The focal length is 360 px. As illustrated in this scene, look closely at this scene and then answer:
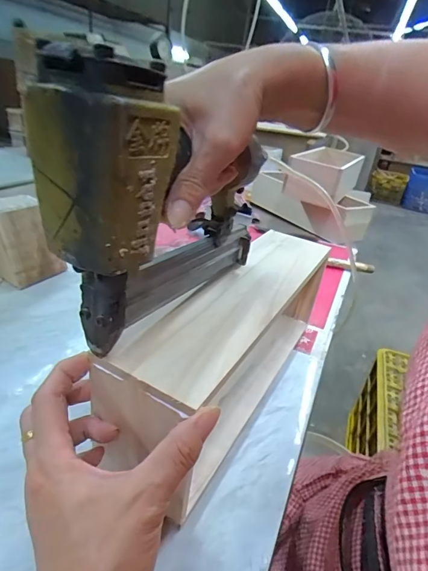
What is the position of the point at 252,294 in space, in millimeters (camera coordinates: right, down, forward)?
(37, 9, 345)

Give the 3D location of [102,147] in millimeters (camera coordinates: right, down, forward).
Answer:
(-49, -60, 158)

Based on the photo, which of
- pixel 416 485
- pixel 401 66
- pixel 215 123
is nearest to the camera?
pixel 416 485

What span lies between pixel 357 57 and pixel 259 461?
342 mm

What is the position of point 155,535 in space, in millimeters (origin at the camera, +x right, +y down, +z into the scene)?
(-30, 129, 187)

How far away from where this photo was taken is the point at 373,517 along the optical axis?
27.5 centimetres

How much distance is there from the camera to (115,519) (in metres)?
0.183

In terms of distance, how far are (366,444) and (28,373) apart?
0.894m

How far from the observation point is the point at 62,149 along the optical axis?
0.166 metres

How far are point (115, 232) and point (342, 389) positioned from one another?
5.198ft

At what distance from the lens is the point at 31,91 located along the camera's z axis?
0.545 ft

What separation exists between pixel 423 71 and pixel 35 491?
0.387m

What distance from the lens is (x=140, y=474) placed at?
0.649 ft

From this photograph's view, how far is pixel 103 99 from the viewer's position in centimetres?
14.9

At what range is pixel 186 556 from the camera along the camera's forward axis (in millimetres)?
259

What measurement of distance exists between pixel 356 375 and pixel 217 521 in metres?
1.498

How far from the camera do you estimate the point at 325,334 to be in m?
0.541

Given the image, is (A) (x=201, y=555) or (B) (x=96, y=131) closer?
(B) (x=96, y=131)

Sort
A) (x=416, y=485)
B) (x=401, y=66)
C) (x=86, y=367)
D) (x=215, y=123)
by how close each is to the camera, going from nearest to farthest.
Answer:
1. (x=416, y=485)
2. (x=215, y=123)
3. (x=86, y=367)
4. (x=401, y=66)

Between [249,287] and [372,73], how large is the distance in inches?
7.88

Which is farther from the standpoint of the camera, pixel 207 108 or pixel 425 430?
pixel 207 108

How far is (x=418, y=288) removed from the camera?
235.4cm

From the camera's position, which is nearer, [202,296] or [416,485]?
[416,485]
